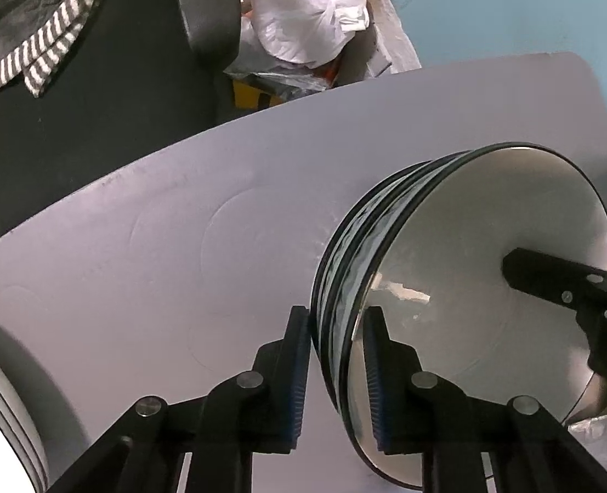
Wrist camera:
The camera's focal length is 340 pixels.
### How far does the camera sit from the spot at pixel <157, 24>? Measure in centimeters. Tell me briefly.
Approximately 32.3 cm.

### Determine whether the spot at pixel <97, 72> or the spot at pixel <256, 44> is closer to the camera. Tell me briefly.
Pretty sure it's the spot at pixel <97, 72>.

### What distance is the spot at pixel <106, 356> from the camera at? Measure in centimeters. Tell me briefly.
Roughly 16.6 cm from the viewpoint.

